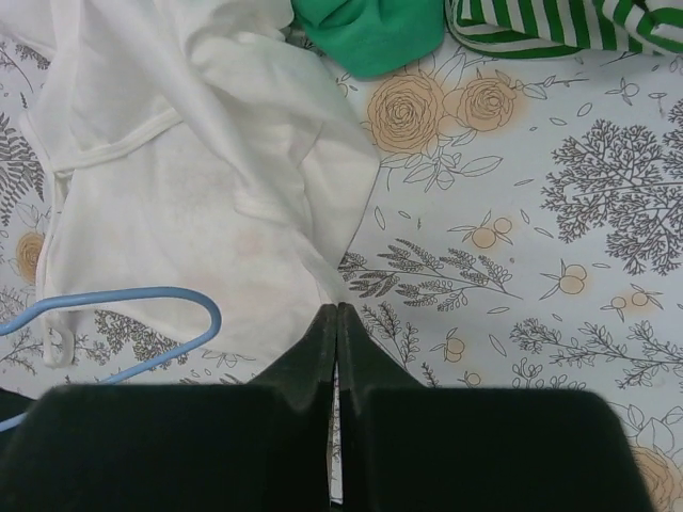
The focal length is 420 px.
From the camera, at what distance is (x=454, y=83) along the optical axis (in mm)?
212

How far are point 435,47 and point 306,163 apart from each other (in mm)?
90

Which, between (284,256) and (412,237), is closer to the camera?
(412,237)

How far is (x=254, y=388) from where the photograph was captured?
0.116 feet

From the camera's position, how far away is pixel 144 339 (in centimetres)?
28.9

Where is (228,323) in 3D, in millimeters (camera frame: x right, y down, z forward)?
(-72, 40, 266)

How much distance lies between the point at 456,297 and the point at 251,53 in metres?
0.15

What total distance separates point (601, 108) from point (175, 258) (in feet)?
0.83

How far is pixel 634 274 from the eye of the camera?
197 millimetres

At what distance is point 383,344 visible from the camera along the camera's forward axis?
0.24 m

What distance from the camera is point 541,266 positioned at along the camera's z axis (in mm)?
209

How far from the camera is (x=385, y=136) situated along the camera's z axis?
0.23 metres

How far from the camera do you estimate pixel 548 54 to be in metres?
0.20

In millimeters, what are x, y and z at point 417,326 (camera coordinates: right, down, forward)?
(42, 36, 231)

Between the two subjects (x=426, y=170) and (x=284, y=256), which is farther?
(x=284, y=256)

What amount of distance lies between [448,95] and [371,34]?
4.9 cm

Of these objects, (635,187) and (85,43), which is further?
(85,43)
